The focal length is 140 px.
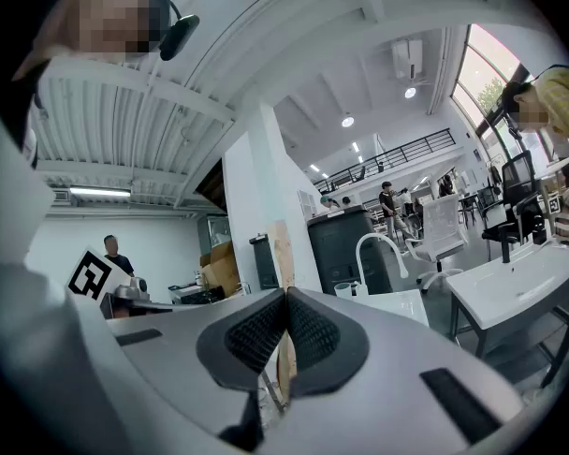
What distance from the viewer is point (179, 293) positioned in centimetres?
140.3

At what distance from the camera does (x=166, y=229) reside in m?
3.109

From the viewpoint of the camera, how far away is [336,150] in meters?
5.587

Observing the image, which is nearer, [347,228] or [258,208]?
[347,228]

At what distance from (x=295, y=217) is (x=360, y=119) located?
19.756 ft

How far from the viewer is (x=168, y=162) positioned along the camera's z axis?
1.899 meters

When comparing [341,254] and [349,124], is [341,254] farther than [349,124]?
No

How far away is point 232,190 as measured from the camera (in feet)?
5.967

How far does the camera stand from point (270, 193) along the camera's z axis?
1.004 m

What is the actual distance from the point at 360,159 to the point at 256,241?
6237 millimetres

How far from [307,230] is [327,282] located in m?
0.449

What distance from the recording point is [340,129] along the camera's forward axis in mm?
4765

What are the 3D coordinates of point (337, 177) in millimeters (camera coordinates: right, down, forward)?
(2419, -2288, 6011)

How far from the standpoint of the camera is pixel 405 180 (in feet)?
14.492

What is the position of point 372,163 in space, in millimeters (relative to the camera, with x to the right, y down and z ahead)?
(3728, -2717, 5105)

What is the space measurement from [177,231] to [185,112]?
309.5 centimetres

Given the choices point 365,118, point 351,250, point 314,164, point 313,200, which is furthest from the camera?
point 314,164

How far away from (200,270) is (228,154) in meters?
1.777

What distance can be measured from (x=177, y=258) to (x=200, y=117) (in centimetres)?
330.1

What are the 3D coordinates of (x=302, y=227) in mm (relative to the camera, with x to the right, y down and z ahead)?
(139, -3, 1071)

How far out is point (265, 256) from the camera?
1.479 metres

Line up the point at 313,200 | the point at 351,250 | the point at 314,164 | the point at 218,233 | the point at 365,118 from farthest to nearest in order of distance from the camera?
the point at 314,164 → the point at 365,118 → the point at 313,200 → the point at 218,233 → the point at 351,250

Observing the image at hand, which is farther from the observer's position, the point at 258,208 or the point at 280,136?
the point at 258,208
